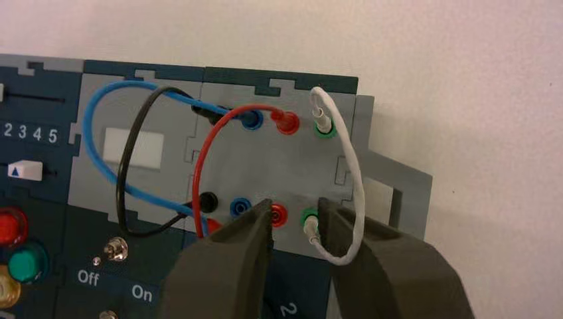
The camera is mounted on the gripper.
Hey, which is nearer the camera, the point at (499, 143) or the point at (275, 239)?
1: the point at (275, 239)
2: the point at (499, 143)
1: the point at (275, 239)
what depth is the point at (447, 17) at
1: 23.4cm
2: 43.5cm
1: 23.4cm
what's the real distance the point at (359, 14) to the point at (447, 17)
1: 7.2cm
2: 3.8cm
1: 7.2cm
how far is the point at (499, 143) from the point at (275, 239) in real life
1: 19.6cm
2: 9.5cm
1: 19.6cm
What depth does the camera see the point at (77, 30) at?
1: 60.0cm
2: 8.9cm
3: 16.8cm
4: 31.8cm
4: 31.8cm
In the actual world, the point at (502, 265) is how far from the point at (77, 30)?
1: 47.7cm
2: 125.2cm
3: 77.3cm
1: 47.7cm
